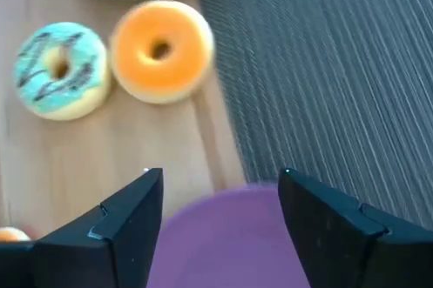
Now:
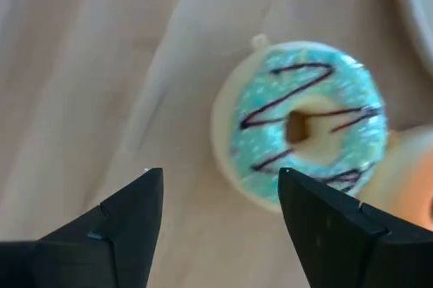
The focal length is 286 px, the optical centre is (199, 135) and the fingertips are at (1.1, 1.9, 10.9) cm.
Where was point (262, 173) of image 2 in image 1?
[42, 99]
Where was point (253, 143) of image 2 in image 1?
[29, 89]
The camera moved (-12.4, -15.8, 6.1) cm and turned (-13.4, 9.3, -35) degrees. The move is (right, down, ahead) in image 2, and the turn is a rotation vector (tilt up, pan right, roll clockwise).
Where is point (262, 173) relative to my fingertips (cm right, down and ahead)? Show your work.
Same point in image 1: (42, 99)
Lens distortion: small
Without the rotation = (42, 99) rotated by (13.4, -9.3, 35) degrees = (41, -97)
Disparity in y = -97 - 173 = -270 px
Pixels from centre = -97 - 135 = -232 px
Depth = (focal length · move down - pixels from centre · move ahead) / disparity = (286 · (-15.8) - (-232) · 6.1) / (-270) = (-4518.8 - (-1415.2)) / (-270) = -3103.6 / (-270) = 11.5 cm
Right of the camera = (x - centre x) · depth / focal length = (262 - 199) · 11.5 / 286 = 2.5 cm
Down from the camera = (y - centre y) · depth / focal length = (173 - 135) · 11.5 / 286 = 1.5 cm
Offset = (right, down, depth) - fingertips = (2.5, 1.5, 11.5) - (1.1, 1.9, 10.9) = (1.4, -0.4, 0.6) cm
Between the fingers? maybe
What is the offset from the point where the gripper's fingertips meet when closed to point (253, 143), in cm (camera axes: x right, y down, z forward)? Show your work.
Same point in image 1: (29, 89)
Lens distortion: small
Without the rotation = (29, 89) rotated by (13.4, -9.3, 35) degrees = (33, -120)
Disparity in y = -120 - 143 = -263 px
Pixels from centre = -120 - 135 = -255 px
Depth = (focal length · move down - pixels from centre · move ahead) / disparity = (286 · (-15.8) - (-255) · 6.1) / (-263) = (-4518.8 - (-1555.5)) / (-263) = -2963.3 / (-263) = 11.3 cm
Right of the camera = (x - centre x) · depth / focal length = (253 - 199) · 11.3 / 286 = 2.1 cm
Down from the camera = (y - centre y) · depth / focal length = (143 - 135) · 11.3 / 286 = 0.3 cm
Offset = (right, down, depth) - fingertips = (2.1, 0.3, 11.3) - (1.1, 1.9, 10.9) = (1.0, -1.6, 0.4) cm
Between the fingers? maybe
